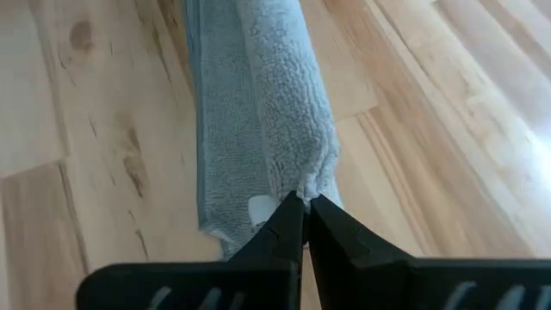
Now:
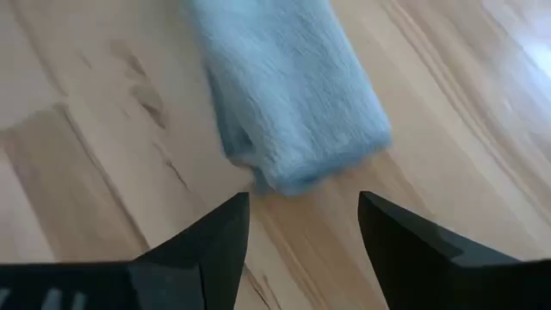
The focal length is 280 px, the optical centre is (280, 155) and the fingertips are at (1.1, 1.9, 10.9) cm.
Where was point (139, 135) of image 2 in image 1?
[119, 201]
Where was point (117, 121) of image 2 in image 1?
[104, 185]
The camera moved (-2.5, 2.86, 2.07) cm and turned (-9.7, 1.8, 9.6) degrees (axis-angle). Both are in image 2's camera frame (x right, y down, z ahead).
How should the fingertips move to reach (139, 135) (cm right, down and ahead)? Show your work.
In image 1: (119, 201)
Lens distortion: small
With the camera's turn undone = (119, 201) rotated by (9.7, -1.8, -9.6) degrees = (117, 181)
Disparity in y = 181 - 135 = 46 px
Pixels from centre = 181 - 155 = 26 px
Depth = (focal length · move down - pixels from centre · move ahead) / disparity = (280 · 2.86 - 26 · 2.07) / 46 = (800.8 - 53.82) / 46 = 746.98 / 46 = 16.2 cm
Right of the camera = (x - centre x) · depth / focal length = (139 - 280) · 16.2 / 280 = -8.2 cm
Down from the camera = (y - centre y) · depth / focal length = (135 - 155) · 16.2 / 280 = -1.2 cm
Offset = (right, down, depth) - fingertips = (-8.2, -1.2, 16.2) - (1.1, 1.9, 10.9) = (-9.3, -3.1, 5.3) cm
Between the fingers? no
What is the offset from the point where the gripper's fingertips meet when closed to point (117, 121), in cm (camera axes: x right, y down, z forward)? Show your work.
In image 1: (104, 185)
Lens distortion: small
With the camera's turn undone = (104, 185) rotated by (9.7, -1.8, -9.6) degrees = (97, 168)
Disparity in y = 168 - 121 = 47 px
Pixels from centre = 168 - 155 = 13 px
Depth = (focal length · move down - pixels from centre · move ahead) / disparity = (280 · 2.86 - 13 · 2.07) / 47 = (800.8 - 26.91) / 47 = 773.89 / 47 = 16.5 cm
Right of the camera = (x - centre x) · depth / focal length = (117 - 280) · 16.5 / 280 = -9.6 cm
Down from the camera = (y - centre y) · depth / focal length = (121 - 155) · 16.5 / 280 = -2.0 cm
Offset = (right, down, depth) - fingertips = (-9.6, -2.0, 16.5) - (1.1, 1.9, 10.9) = (-10.7, -3.9, 5.6) cm
Between the fingers? no
